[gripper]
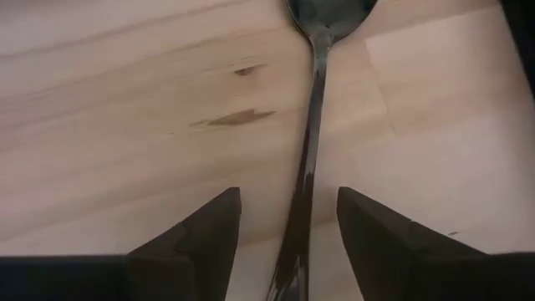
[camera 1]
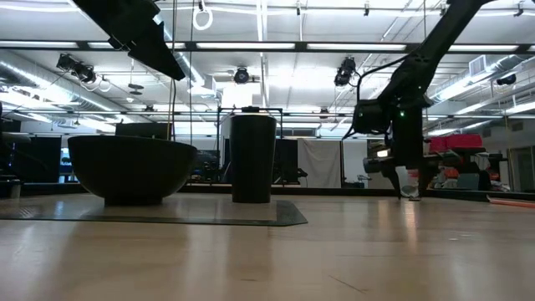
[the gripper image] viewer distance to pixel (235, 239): 9.5 cm
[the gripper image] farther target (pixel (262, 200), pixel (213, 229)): pixel (262, 200)
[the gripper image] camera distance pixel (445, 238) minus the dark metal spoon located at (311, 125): -4.3 cm
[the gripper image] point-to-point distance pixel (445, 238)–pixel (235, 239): 6.2 cm
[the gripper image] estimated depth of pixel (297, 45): 11.3 cm
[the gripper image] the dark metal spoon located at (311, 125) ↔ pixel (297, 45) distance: 3.5 cm
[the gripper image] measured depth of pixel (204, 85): 10.9 cm
